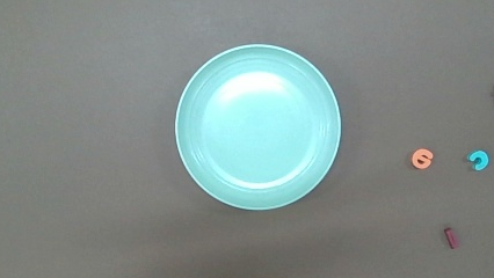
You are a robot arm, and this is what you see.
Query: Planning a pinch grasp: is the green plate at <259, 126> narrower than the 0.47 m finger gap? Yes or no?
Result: yes
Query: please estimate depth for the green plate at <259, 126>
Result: about 0.556 m
